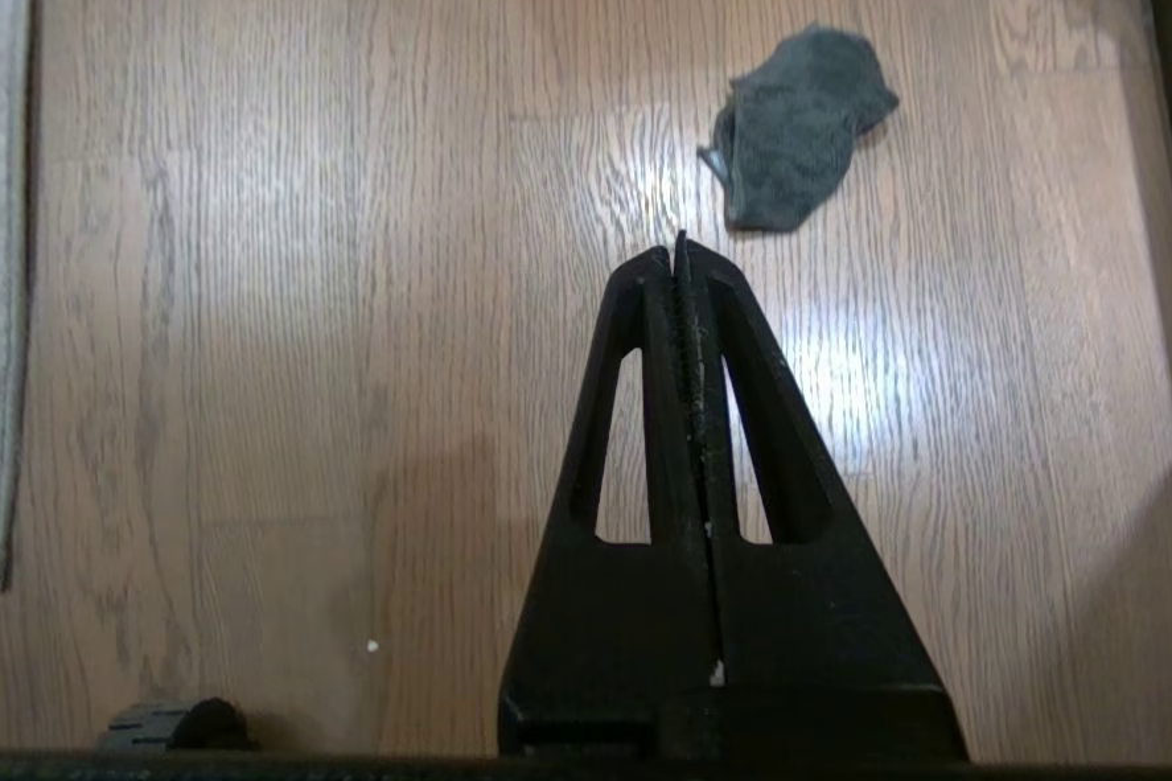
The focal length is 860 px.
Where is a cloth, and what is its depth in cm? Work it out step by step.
Pixel: (794, 147)
Edges: (725, 216), (857, 34)
Apparent size = sqrt((857 - 725)^2 + (216 - 34)^2) = 225 px
True size: about 16.3 cm
Distance from the camera = focal length * true size / apparent size = 860 * 16.3 / 225 = 62.3 cm
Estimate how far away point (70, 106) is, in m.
0.687
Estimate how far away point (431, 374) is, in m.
0.638
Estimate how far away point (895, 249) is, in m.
0.638
